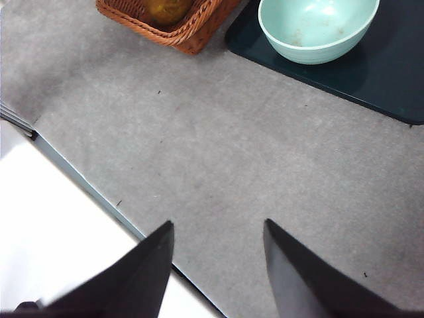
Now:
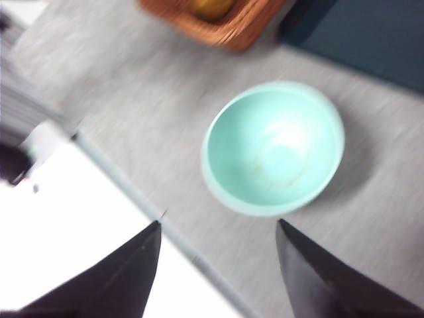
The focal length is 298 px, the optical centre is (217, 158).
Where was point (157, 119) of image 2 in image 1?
[113, 116]
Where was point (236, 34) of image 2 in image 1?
[187, 37]
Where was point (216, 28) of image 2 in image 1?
[170, 31]
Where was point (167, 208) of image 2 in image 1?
[121, 199]
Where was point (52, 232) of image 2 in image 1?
[6, 227]
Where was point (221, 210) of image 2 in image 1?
[172, 198]
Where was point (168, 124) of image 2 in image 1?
[124, 120]
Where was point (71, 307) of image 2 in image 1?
on the gripper
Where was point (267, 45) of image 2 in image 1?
[214, 51]
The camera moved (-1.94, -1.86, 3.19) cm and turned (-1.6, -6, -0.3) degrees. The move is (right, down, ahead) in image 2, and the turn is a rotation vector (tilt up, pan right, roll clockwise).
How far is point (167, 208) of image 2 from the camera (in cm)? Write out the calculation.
Same point in image 1: (121, 199)
Lens distortion: small
Without the rotation = (121, 199) rotated by (1.6, 6, 0.3) degrees = (155, 189)
Shift in y = 189 - 208 = -19 px
Pixels from centre = 189 - 158 = 31 px
Depth = (focal length × move down - pixels from centre × move ahead) / shift = (298 × (-1.86) - 31 × 3.19) / (-19) = (-554.28 - 98.89) / (-19) = -653.17 / (-19) = 34.4 cm
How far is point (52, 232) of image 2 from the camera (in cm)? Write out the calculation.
Same point in image 1: (6, 227)
Lens distortion: small
Without the rotation = (6, 227) rotated by (1.6, 6, 0.3) degrees = (50, 213)
Shift in y = 213 - 232 = -19 px
Pixels from centre = 213 - 158 = 55 px
Depth = (focal length × move down - pixels from centre × move ahead) / shift = (298 × (-1.86) - 55 × 3.19) / (-19) = (-554.28 - 175.45) / (-19) = -729.73 / (-19) = 38.4 cm
